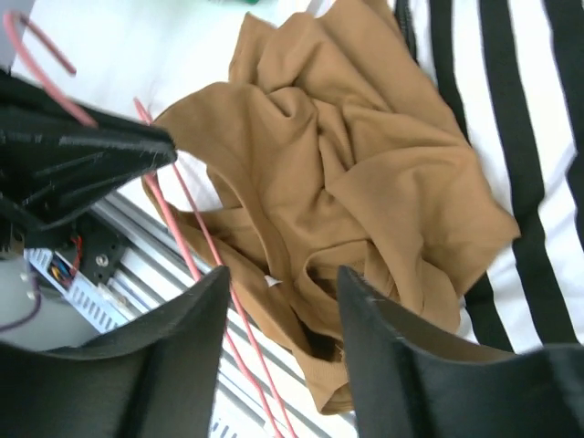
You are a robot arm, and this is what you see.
(1) i need the depth for the spot at (266, 127)
Solution: 31 centimeters
(2) Estimate depth: the spot at (455, 161).
Solution: 24 centimeters
(3) I want to know how far the spot at (138, 133) is from the camera.
Solution: 19 centimeters
